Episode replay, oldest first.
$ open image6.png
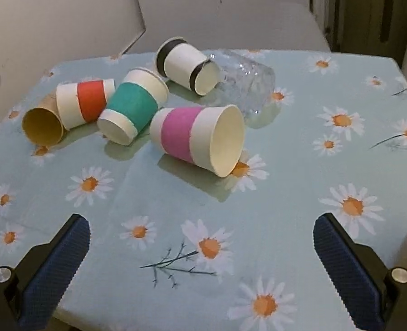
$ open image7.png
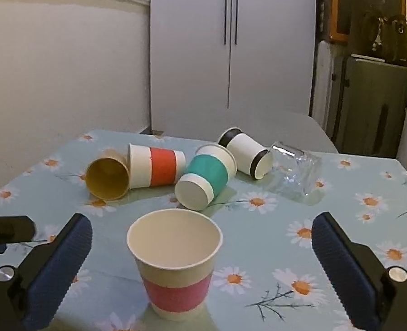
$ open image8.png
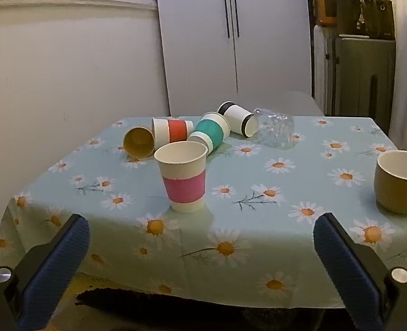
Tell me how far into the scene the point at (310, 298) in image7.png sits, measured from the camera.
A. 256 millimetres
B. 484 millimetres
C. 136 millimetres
A.

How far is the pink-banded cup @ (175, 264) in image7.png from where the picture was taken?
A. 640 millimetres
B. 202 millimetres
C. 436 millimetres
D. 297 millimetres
B.

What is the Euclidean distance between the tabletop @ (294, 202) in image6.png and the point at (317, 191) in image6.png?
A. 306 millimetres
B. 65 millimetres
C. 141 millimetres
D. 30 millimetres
D.

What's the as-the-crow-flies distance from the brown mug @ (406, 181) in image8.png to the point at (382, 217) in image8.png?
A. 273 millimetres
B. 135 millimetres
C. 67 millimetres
C.

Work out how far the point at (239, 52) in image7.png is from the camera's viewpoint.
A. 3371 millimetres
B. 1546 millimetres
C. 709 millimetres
B.

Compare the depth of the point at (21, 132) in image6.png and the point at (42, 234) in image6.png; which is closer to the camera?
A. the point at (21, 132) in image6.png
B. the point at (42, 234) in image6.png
B.

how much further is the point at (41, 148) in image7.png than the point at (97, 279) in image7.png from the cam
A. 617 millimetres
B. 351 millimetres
A.

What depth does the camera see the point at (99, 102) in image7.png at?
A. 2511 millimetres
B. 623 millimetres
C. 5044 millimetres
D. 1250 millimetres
D.

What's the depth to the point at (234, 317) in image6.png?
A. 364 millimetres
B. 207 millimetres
B.

